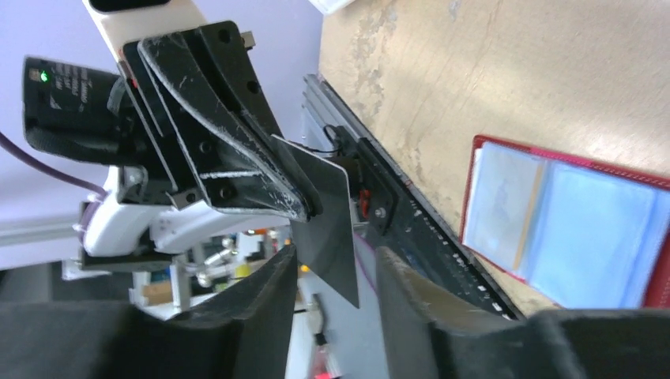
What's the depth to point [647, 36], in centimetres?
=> Approximately 17.6 cm
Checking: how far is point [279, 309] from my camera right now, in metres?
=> Approximately 0.105 m
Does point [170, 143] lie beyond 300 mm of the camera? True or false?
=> False
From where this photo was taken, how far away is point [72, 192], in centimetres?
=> Approximately 66.0 cm
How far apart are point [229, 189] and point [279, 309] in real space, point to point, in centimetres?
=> Approximately 11.3 cm
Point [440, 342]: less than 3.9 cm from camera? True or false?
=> False
